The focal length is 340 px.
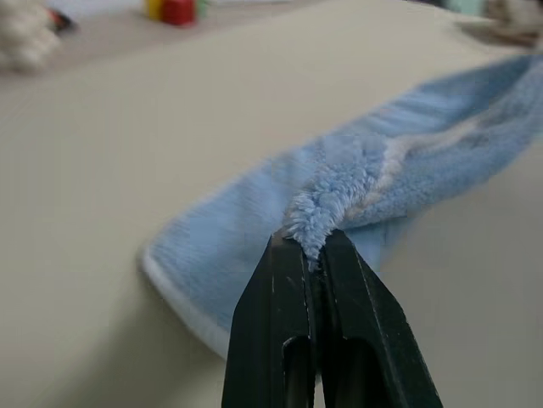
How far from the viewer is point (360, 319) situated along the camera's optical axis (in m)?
0.061

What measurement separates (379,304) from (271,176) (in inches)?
6.71

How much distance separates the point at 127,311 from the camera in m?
0.163

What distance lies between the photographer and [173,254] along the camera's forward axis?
17.8 centimetres

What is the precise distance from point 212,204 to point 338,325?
15.6 centimetres

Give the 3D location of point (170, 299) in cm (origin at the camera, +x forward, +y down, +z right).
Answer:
(16.3, 4.6, -4.9)

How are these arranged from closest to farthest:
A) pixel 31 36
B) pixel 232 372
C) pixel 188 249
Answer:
pixel 232 372 < pixel 188 249 < pixel 31 36

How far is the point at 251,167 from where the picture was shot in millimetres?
260

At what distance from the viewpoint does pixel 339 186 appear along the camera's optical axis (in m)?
0.094

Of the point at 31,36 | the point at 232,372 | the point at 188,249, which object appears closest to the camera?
the point at 232,372

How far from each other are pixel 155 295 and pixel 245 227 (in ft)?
0.196

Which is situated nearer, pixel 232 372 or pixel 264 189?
pixel 232 372

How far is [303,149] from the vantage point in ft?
0.867

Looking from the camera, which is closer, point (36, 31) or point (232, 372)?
point (232, 372)

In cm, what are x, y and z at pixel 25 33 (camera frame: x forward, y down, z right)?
(37.3, -19.5, -27.8)

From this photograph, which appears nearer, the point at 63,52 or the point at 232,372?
the point at 232,372

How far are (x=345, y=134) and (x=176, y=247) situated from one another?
0.581ft

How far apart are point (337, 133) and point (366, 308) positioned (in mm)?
247

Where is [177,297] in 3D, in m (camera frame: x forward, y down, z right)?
(0.161, 0.045, -0.045)

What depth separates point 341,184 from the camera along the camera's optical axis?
0.095 m

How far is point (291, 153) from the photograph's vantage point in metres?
0.256

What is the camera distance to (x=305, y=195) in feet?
0.283

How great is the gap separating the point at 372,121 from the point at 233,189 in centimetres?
15.2
